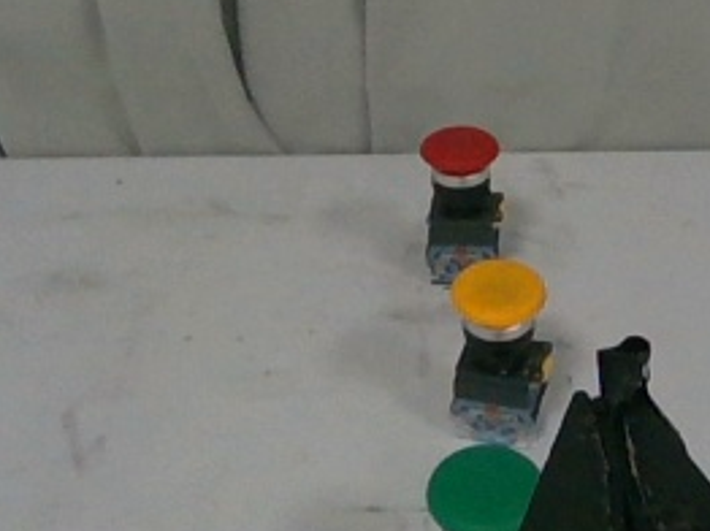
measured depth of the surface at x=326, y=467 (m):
0.463
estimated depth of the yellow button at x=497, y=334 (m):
0.419
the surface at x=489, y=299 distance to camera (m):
0.420
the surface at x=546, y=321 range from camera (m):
0.524
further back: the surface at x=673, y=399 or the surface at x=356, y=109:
surface at x=356, y=109
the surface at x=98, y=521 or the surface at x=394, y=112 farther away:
surface at x=394, y=112
